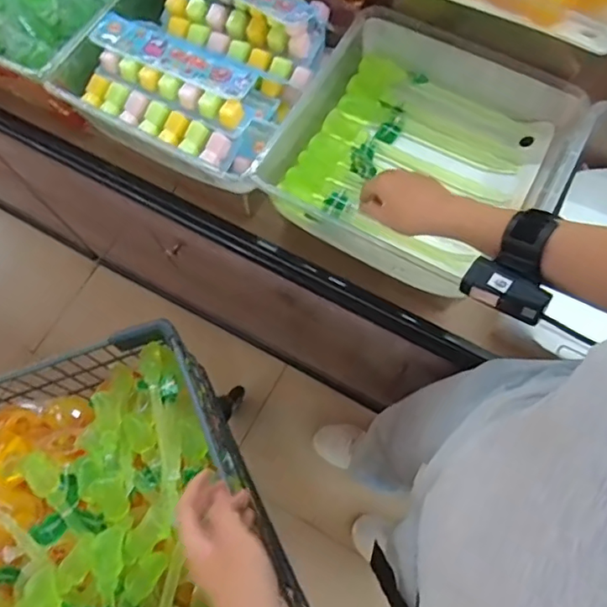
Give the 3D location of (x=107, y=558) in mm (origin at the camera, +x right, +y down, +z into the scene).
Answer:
(-200, 259, 551)

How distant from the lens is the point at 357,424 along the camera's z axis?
1.31 m

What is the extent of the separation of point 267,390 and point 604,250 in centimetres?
97.7

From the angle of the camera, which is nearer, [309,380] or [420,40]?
[420,40]

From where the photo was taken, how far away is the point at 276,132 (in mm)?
658

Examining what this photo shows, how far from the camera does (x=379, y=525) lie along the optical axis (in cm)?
120.2

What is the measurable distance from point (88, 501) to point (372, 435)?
0.51 meters

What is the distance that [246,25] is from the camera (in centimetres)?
67.6

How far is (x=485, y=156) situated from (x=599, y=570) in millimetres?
575

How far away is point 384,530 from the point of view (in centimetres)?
119.6

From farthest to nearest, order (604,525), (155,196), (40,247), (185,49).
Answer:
1. (40,247)
2. (155,196)
3. (185,49)
4. (604,525)

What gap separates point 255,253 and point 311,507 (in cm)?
76.9

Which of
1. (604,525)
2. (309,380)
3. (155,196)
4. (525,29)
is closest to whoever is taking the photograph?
(604,525)

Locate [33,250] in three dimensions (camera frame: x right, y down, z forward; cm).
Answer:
(-89.0, -17.5, 176.4)

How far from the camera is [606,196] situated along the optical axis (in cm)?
67.0

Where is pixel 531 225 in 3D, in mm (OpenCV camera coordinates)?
(195, -67, 456)

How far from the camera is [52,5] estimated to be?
0.66 m

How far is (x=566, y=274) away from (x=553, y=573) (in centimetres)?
29.6

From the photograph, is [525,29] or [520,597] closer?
[520,597]

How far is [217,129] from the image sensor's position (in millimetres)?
653

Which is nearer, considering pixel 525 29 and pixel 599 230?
pixel 599 230

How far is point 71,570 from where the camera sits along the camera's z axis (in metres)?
0.56

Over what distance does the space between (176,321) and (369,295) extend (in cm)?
76.8
